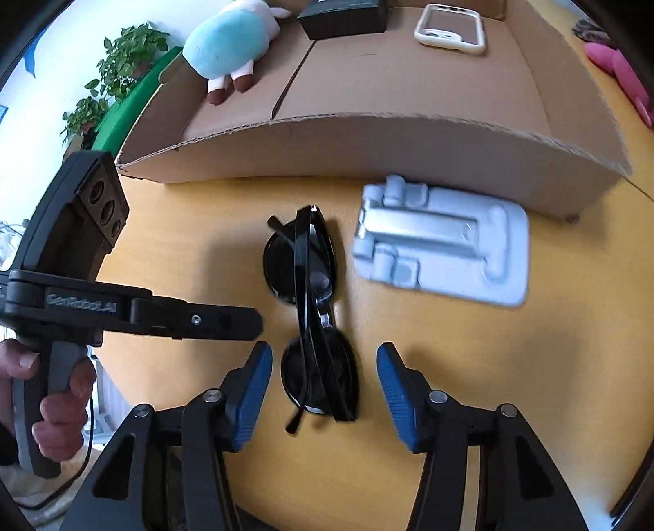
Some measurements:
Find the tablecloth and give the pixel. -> I don't see the tablecloth anywhere in the frame.
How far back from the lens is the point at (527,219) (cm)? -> That's 10.3 centimeters.
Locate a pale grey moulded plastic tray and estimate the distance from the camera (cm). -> (441,245), 11.8 centimeters
